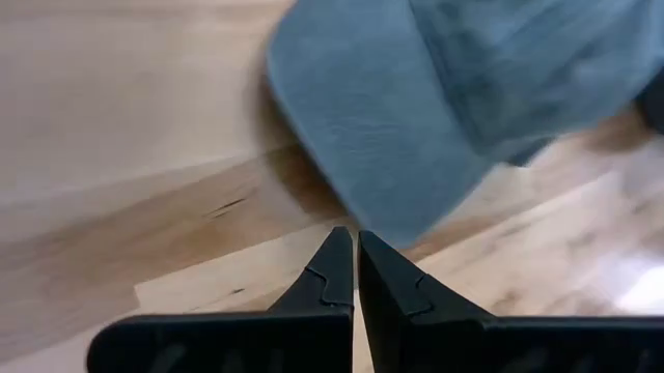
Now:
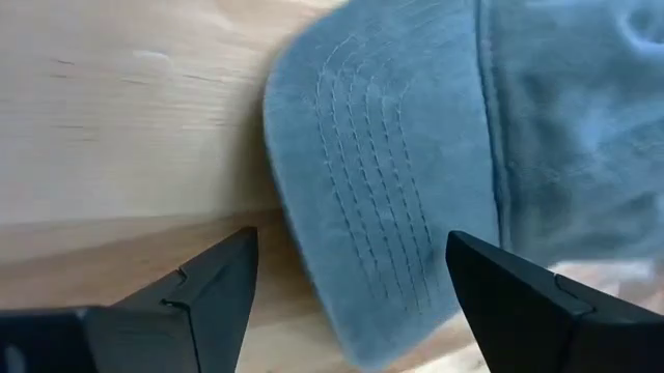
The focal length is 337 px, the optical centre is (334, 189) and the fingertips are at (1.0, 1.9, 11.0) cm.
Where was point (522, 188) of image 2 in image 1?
[459, 84]
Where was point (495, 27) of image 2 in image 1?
out of view
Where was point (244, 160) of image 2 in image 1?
[262, 113]
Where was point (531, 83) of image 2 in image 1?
[445, 7]
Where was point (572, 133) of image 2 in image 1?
[479, 34]
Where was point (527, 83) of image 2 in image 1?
[442, 8]
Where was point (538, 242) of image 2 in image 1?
[492, 123]
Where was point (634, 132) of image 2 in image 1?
[531, 20]
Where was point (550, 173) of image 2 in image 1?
[476, 67]
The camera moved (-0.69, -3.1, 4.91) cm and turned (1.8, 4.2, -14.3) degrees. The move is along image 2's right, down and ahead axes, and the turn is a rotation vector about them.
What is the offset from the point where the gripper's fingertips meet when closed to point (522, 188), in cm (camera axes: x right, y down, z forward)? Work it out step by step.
In image 1: (459, 84)
Lens distortion: small
Without the rotation = (459, 84) rotated by (-1.8, -4.2, 14.3) degrees = (451, 128)
Disparity in x = 451 - 522 = -71 px
Pixels from centre = 451 - 334 = 117 px
Depth = (focal length * move right - pixels from centre * move ahead) / disparity = (337 * (-0.69) - 117 * 4.91) / (-71) = (-232.53 - 574.47) / (-71) = -807 / (-71) = 11.4 cm
Right of the camera = (x - centre x) * depth / focal length = (522 - 334) * 11.4 / 337 = 6.4 cm
Down from the camera = (y - centre y) * depth / focal length = (188 - 189) * 11.4 / 337 = 0.0 cm
From the fingertips = (right, down, depth) - fingertips = (6.4, 0.0, 11.4) - (1.0, 1.9, 11.0) = (5.4, -1.9, 0.4) cm
Between the fingers? no
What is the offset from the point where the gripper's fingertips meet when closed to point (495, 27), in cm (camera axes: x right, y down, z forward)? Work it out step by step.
In image 1: out of view, so can't triangulate
Depth by eye: about 11.6 cm
Right of the camera = (x - centre x) * depth / focal length = (495 - 334) * 11.6 / 337 = 5.5 cm
Down from the camera = (y - centre y) * depth / focal length = (27 - 189) * 11.6 / 337 = -5.6 cm
From the fingertips = (right, down, depth) - fingertips = (5.5, -5.6, 11.6) - (1.0, 1.9, 11.0) = (4.5, -7.5, 0.6) cm
Between the fingers? no
